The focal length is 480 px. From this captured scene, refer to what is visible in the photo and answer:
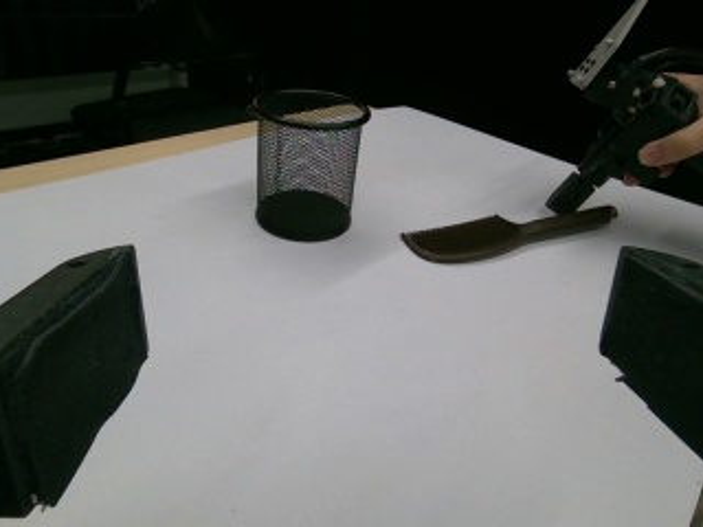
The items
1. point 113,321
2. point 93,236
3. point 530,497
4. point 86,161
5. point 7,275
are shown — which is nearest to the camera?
point 113,321

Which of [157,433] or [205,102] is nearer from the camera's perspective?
[157,433]

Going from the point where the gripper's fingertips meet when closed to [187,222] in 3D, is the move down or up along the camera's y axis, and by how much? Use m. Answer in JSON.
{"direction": "up", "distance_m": 0.036}

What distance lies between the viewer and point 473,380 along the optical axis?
28.2 centimetres

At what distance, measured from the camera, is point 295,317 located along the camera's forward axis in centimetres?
31.1

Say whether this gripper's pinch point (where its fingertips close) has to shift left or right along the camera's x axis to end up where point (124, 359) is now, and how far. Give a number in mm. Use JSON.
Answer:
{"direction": "left", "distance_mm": 47}

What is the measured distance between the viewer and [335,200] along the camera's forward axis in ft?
1.236

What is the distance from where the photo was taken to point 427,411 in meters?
0.259

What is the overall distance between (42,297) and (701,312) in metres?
0.100

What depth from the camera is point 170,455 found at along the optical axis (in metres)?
0.220

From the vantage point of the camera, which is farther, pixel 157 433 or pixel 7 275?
pixel 7 275

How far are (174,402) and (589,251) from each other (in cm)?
36.6

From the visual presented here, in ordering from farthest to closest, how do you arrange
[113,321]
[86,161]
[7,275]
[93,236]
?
1. [86,161]
2. [93,236]
3. [7,275]
4. [113,321]

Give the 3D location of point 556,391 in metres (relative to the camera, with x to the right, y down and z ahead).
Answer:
(0.121, 0.076, 0.282)

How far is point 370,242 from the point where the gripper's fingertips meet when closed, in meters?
0.287

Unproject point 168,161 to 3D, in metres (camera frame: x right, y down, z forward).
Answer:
(-0.189, -0.105, 0.486)

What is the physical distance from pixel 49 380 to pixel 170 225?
1.130 ft

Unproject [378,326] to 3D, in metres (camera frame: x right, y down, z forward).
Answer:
(0.018, 0.041, 0.312)

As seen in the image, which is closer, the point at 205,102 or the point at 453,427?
the point at 453,427

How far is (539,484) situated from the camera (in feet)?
0.757

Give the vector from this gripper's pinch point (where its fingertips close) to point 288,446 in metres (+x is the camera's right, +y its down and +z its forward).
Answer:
(-0.038, 0.087, 0.120)

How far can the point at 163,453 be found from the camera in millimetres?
220

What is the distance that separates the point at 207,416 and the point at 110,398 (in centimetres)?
17.5

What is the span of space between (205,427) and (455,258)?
234 mm

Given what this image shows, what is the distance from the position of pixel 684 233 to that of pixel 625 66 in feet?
0.659

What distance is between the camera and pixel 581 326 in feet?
1.107

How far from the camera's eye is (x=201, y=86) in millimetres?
1505
